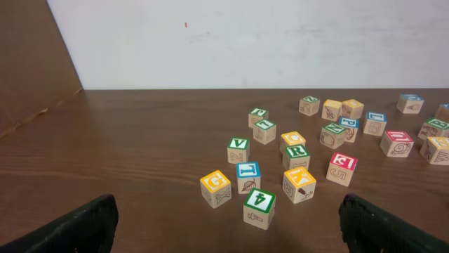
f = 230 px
**Question:** How far must the jaws travel forward to reach the level of the cube at x=342, y=164? (in millimetres) Reply in plain English.
**Answer:** Around 180 millimeters forward.

**Question:** lateral delta fingertips to the cube at x=342, y=164
(in millimetres) Reply in plain English.
**Answer:** About 155 millimeters to the right.

